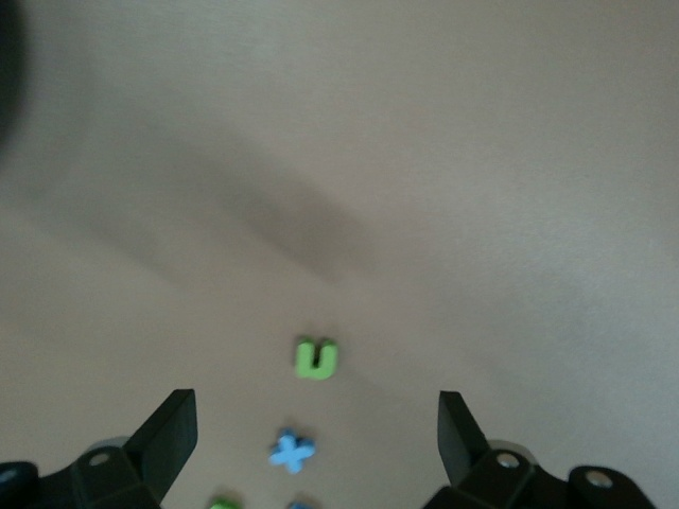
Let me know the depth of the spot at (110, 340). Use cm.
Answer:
26.3 centimetres
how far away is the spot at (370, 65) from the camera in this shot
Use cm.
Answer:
21.2 centimetres
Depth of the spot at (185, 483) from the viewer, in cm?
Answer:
29.4 centimetres
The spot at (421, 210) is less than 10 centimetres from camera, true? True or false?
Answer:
false
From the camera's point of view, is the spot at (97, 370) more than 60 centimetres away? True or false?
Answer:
false
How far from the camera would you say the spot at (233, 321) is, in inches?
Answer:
10.1 inches
